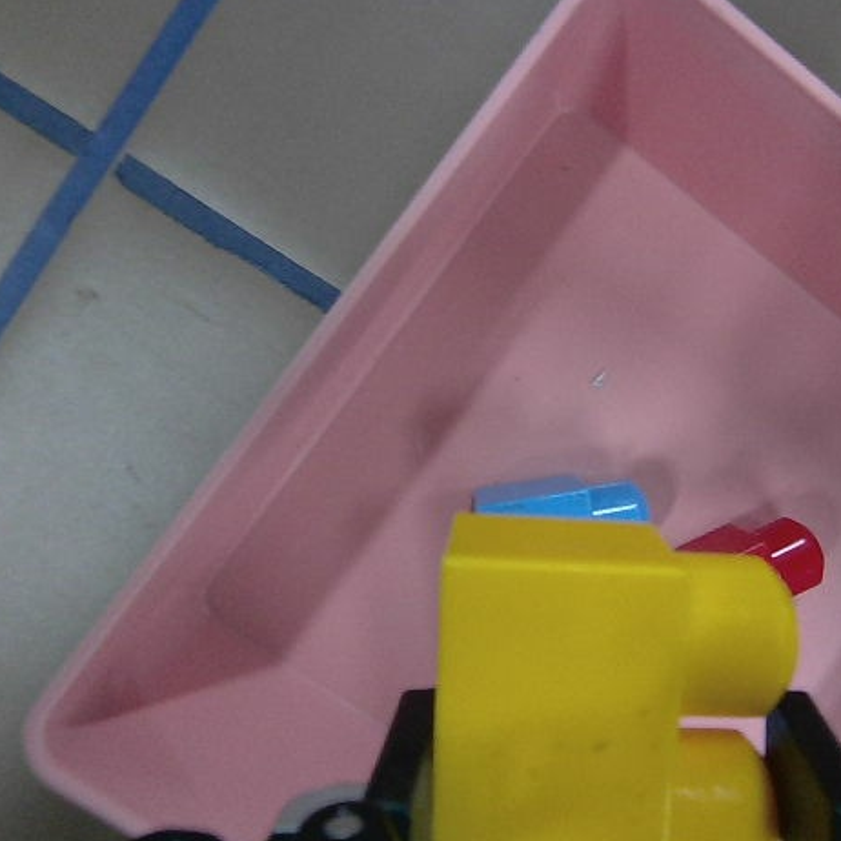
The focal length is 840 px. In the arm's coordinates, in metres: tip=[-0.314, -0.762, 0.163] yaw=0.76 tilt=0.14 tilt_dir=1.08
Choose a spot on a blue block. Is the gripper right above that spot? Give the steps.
Blue block: pixel (554, 496)
Where the gripper would land: (614, 724)
Offset right in the image: about 0.005 m, ignoring height (the point only appears left of the landing spot because of the viewpoint)
Offset up in the image: about 0.026 m
Image right, in the arm's axes = (cos(yaw), sin(yaw)) = (cos(0.76), sin(0.76)) = (0.725, 0.689)
Image up, in the arm's axes = (-sin(yaw), cos(yaw)) = (-0.689, 0.725)
Move = offset right * image right + offset up * image up = 0.005 * (0.725, 0.689) + 0.026 * (-0.689, 0.725) = (-0.014, 0.022) m
Target = tip + move = (-0.314, -0.762) + (-0.014, 0.022) = (-0.328, -0.740) m
Length of the move = sqrt((-0.014)^2 + 0.022^2) = 0.026 m
Lined up (within 0.02 m)? 0.026 >= 0.02, so no
